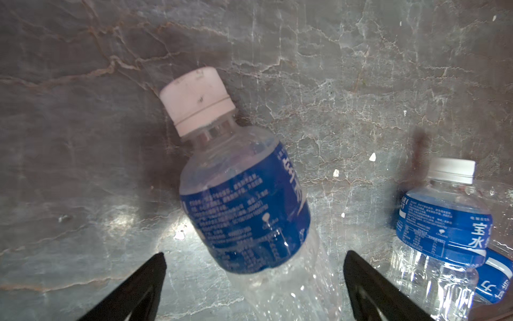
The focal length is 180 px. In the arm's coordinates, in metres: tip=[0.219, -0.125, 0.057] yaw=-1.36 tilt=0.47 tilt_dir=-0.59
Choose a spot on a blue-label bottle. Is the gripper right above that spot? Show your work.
Blue-label bottle: pixel (244, 205)
Going straight down, the gripper lands at: (253, 263)
Offset right in the image ≈ -0.009 m
Offset up in the image ≈ 0.036 m
Image right, in the arm's axes = (cos(yaw), sin(yaw)) = (cos(-1.36), sin(-1.36)) = (0.209, -0.978)
Image up, in the arm's axes = (-sin(yaw), cos(yaw)) = (0.978, 0.209)
Move = offset right × image right + offset up × image up = -0.009 × (0.209, -0.978) + 0.036 × (0.978, 0.209) = (0.033, 0.016) m
Goal = tip + move = (0.219, -0.125) + (0.033, 0.016) = (0.252, -0.109) m
Distance to move = √(0.033² + 0.016²) = 0.037 m
Lined up (within 0.02 m)? 0.037 ≥ 0.02, so no
